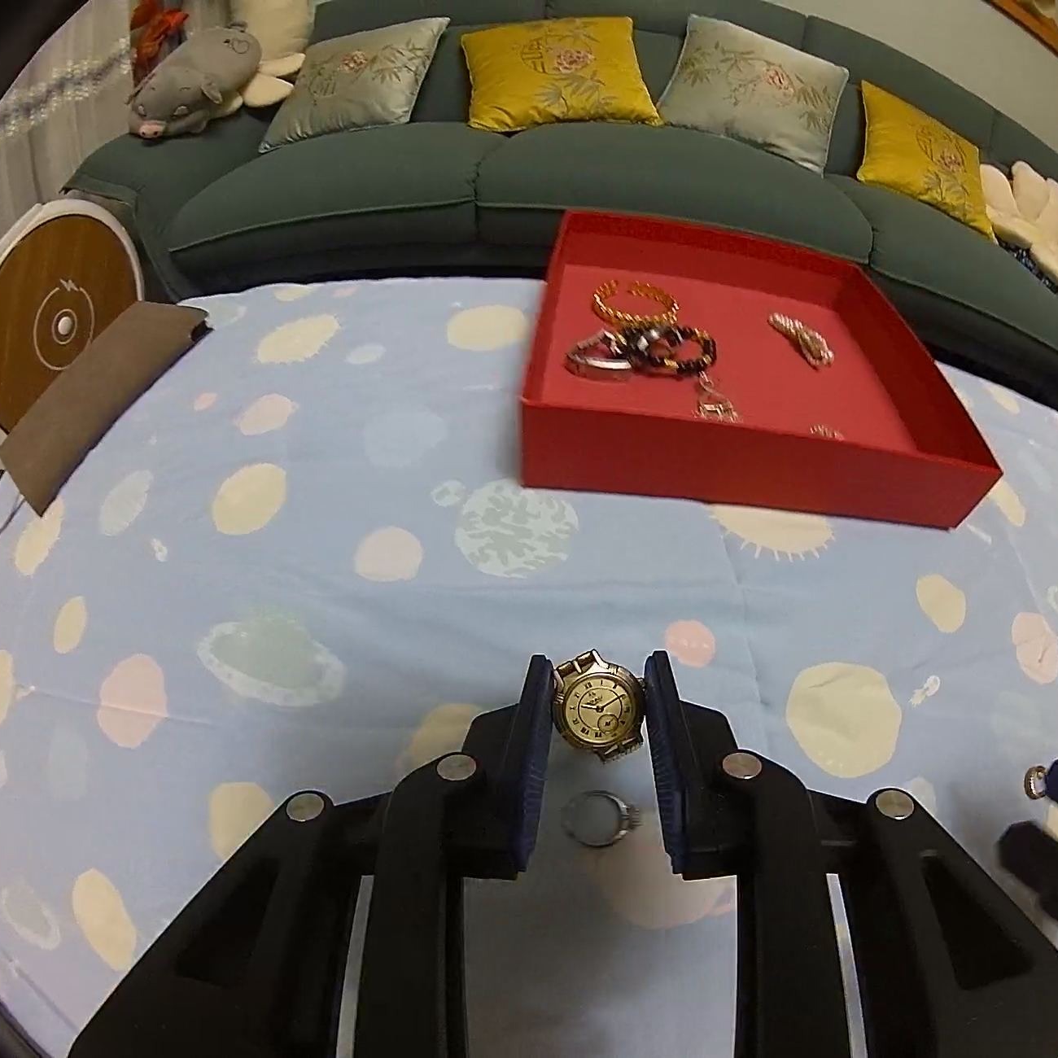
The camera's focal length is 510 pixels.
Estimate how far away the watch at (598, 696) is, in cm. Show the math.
Actual size ≈ 2.5 cm
Edges: (597, 755), (600, 654)
Size in pixels = √((600 - 597)² + (755 - 654)²) = 101 px
Distance = focal length · actual size / size in pixels = 510 · 2.5 / 101 = 12.6 cm
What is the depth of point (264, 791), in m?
0.133
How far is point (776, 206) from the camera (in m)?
0.678
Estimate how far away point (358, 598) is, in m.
0.182
